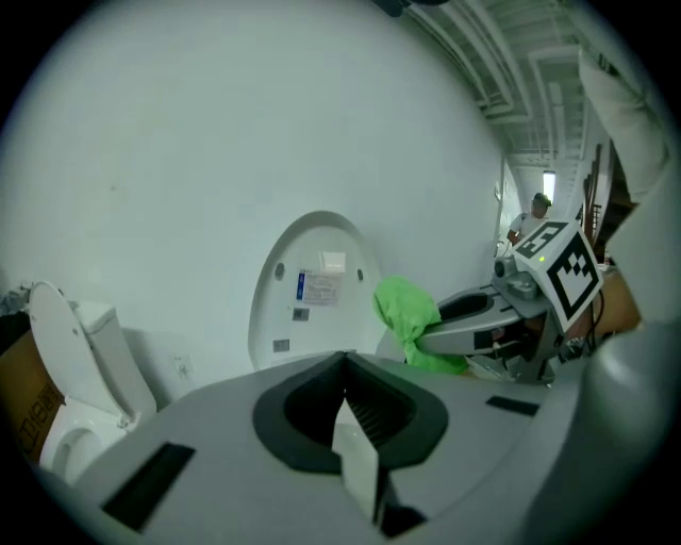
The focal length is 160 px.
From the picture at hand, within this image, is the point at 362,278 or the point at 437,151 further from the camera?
the point at 437,151

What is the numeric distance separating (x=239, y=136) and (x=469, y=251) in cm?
147.8

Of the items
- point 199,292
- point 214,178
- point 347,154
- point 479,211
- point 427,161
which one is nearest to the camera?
point 214,178

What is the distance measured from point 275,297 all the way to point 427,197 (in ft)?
2.652

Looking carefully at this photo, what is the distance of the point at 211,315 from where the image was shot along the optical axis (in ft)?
1.437

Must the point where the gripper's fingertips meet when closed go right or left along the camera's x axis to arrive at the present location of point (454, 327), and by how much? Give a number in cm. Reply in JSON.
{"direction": "right", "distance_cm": 10.0}

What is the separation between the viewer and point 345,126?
1.485 ft

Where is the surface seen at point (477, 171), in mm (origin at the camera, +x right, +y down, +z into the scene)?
(1104, -819, 930)

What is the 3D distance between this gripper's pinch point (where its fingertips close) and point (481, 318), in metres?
0.124

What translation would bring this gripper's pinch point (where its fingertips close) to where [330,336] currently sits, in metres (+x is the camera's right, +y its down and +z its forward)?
(-0.041, 0.158, 0.400)

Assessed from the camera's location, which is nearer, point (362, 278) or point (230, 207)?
point (230, 207)

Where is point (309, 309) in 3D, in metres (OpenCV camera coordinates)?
(-0.094, 0.110, 0.476)

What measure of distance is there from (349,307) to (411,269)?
39.2cm

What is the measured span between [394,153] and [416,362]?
2.434 ft

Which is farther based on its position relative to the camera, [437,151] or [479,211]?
[479,211]

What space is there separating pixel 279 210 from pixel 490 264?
1.971 metres

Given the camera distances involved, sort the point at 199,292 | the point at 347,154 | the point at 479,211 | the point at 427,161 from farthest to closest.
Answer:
the point at 479,211, the point at 427,161, the point at 347,154, the point at 199,292

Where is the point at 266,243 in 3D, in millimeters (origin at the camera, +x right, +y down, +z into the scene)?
(-224, -91, 458)

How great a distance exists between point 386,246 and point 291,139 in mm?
518

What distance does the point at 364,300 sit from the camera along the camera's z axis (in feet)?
1.841

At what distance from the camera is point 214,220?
1.242ft

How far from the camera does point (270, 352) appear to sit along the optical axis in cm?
42.3

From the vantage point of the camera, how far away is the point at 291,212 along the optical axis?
465 mm

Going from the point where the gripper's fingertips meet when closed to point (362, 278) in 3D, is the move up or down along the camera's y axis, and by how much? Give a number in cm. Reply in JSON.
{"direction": "up", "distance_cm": 3.6}

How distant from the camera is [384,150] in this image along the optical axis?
0.541 m

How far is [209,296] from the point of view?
42.4 cm

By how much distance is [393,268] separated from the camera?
0.680 m
